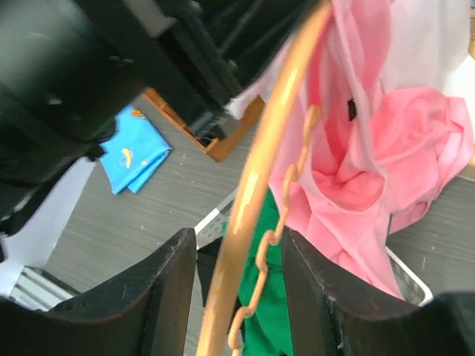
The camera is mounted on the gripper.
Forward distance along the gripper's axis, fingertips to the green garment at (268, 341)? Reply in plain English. The approach depth from the fingertips to the green garment at (268, 341) is about 63 mm.
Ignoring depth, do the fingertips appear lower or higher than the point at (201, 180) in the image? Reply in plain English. In the image, the fingertips appear lower than the point at (201, 180).
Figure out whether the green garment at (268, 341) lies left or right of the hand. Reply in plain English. To reach the green garment at (268, 341), the hand has to go right.
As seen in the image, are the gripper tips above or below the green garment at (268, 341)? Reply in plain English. In the image, the gripper tips are above the green garment at (268, 341).
